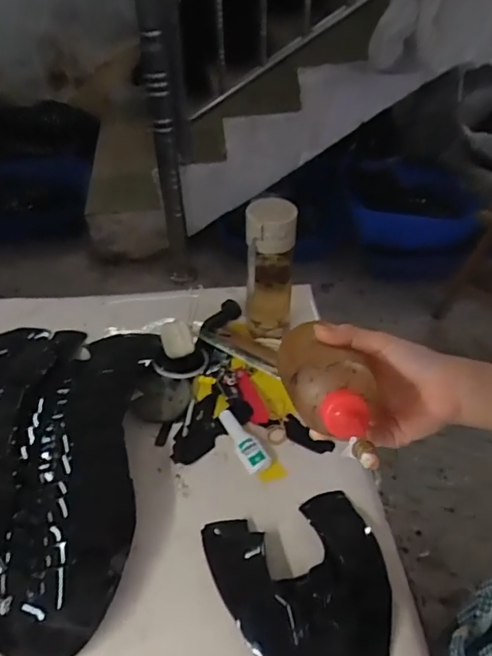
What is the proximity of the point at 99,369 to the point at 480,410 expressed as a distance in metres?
0.504

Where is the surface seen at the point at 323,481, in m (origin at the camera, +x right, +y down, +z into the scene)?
(0.094, 0.186, 0.624)

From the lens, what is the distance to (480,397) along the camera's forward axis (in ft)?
1.191

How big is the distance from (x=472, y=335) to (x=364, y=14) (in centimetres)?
104.9

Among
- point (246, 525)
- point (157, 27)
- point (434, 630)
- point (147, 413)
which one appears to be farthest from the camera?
point (157, 27)

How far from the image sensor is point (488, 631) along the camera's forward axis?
45.1 cm

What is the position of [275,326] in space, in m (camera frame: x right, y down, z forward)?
(0.045, -0.003, 0.774)

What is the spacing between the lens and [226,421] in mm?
674

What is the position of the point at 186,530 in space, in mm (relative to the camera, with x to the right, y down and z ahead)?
(-68, 228, 580)

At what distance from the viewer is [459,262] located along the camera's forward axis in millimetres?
1636

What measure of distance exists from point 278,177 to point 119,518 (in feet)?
4.727

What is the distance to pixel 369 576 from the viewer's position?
1.730 feet

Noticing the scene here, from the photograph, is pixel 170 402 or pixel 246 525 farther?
pixel 170 402

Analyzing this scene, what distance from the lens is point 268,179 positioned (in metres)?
1.770

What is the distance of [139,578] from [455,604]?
2.862 feet

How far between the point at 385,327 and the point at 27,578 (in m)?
1.475

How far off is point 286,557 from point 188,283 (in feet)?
4.788

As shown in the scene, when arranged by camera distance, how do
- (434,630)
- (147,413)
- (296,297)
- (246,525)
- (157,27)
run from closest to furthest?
(246,525), (147,413), (296,297), (434,630), (157,27)

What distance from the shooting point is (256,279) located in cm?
72.1

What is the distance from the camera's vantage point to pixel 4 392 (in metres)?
0.661

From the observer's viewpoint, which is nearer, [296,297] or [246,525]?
[246,525]

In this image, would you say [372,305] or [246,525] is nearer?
[246,525]

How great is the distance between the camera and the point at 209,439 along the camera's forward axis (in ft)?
2.174
